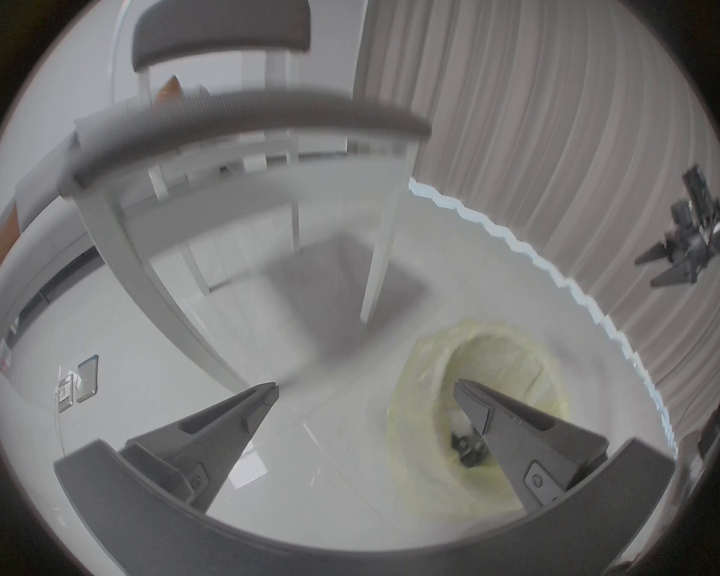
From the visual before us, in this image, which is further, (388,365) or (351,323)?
(351,323)

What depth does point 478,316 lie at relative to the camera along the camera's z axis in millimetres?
589

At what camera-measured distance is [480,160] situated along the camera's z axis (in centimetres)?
102.1

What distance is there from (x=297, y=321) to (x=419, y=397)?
0.384 m

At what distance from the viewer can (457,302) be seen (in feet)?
2.040

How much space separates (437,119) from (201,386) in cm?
186.7

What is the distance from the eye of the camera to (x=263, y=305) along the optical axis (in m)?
0.511

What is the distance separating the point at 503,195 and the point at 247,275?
1491 mm

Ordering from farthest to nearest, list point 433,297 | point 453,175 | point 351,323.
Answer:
point 453,175 > point 433,297 > point 351,323

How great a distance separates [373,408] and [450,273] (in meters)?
0.579

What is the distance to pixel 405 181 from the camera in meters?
0.268

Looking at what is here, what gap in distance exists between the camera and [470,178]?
1139mm

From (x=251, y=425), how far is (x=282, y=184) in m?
0.170

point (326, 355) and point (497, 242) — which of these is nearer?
point (326, 355)

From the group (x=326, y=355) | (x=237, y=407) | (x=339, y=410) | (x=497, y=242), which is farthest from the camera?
(x=497, y=242)

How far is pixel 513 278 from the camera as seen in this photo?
79.6cm

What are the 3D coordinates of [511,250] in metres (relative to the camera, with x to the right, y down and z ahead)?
(0.940, -0.237, 1.012)

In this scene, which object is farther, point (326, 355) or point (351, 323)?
point (351, 323)

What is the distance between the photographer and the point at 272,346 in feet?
1.423

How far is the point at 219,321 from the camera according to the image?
0.450 meters

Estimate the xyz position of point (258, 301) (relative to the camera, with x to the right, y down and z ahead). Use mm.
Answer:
(-291, 37, 517)

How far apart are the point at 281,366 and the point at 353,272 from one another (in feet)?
1.223

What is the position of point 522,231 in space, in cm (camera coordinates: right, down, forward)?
(104.7, -37.0, 100.0)
